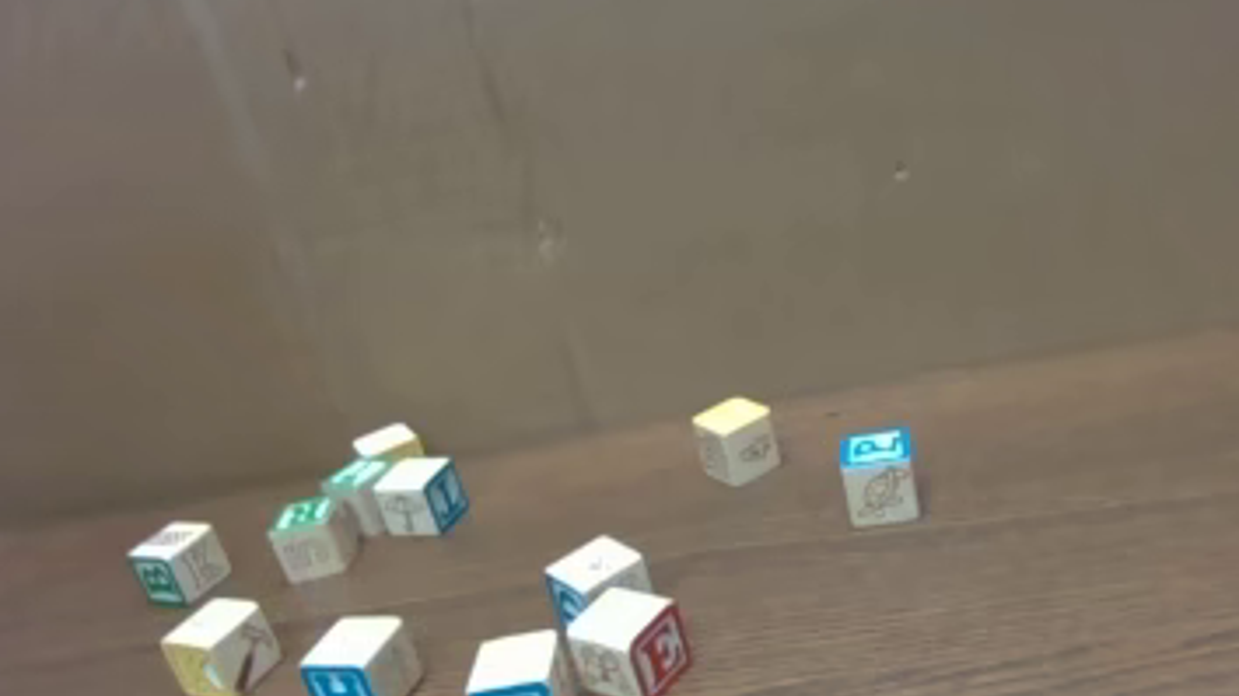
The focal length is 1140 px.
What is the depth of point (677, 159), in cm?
58.6
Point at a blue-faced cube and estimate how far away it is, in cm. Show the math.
Location: (362, 662)
Edges: (302, 671), (421, 671)
Apparent span = 421 - 302 = 119 px
Physical span ~ 4.4 cm
Distance from the camera = focal length * physical span / apparent span = 1140 * 4.4 / 119 = 42.2 cm
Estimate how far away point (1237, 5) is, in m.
0.535
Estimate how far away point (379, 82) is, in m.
0.578
